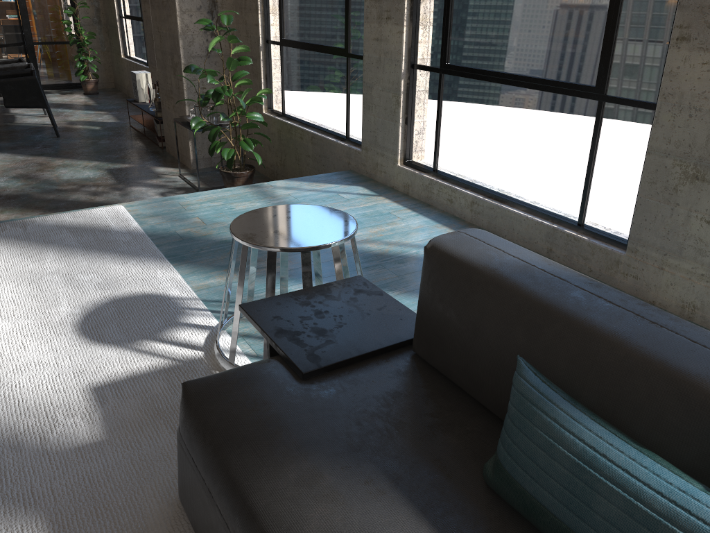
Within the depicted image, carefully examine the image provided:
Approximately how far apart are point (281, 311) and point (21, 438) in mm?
863

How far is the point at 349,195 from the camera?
409cm

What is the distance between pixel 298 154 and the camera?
5412 mm

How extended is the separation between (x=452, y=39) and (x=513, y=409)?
2928 millimetres

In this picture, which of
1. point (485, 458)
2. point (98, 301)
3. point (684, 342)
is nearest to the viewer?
point (684, 342)

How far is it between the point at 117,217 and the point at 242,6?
3.11 m

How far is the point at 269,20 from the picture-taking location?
5536 millimetres

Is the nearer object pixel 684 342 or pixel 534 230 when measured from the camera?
pixel 684 342

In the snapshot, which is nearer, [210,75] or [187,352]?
[187,352]

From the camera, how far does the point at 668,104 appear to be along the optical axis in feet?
8.06

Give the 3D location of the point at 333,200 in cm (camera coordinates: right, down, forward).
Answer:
(-14, -42, 397)

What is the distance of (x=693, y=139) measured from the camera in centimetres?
240

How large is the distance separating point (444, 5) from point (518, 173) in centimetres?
108

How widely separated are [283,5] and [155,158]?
2.38 metres

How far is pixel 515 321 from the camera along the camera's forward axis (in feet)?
4.09

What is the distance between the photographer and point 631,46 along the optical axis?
2616 mm

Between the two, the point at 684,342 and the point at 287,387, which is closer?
the point at 684,342

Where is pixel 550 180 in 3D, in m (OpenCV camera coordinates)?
(1.00, -0.44, 3.14)

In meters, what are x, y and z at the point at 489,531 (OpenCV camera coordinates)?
(0.23, 0.45, 1.05)

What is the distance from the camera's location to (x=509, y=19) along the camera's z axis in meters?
3.15

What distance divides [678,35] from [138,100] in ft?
23.1

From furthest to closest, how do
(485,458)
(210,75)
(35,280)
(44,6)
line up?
(44,6)
(210,75)
(35,280)
(485,458)

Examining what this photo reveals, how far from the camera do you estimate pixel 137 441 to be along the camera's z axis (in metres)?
1.82
